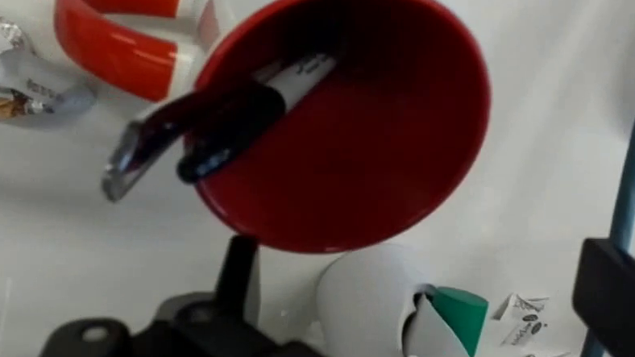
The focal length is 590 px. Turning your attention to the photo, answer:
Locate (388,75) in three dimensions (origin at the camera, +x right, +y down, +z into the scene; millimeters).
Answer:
(25, -36, 210)

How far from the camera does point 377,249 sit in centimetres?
35.2

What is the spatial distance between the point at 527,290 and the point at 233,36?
0.336 m

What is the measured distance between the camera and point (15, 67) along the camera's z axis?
20.8cm

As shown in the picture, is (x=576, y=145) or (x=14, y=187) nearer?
(x=14, y=187)

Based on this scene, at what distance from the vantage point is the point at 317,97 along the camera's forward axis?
23.0 centimetres

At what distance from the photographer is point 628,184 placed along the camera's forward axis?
256 mm

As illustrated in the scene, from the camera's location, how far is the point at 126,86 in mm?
165

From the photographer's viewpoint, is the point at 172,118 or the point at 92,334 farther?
the point at 172,118

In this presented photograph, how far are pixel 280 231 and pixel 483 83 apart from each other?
0.248 feet

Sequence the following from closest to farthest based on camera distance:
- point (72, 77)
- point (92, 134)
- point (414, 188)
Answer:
point (414, 188)
point (72, 77)
point (92, 134)

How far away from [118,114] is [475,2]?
0.565 ft

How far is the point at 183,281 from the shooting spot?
0.338 metres

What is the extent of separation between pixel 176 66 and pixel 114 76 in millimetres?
20

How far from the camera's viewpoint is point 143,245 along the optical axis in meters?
0.316

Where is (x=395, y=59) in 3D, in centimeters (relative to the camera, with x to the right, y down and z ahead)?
(2.6, -4.1, 20.4)

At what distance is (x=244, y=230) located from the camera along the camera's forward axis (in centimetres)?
17.9
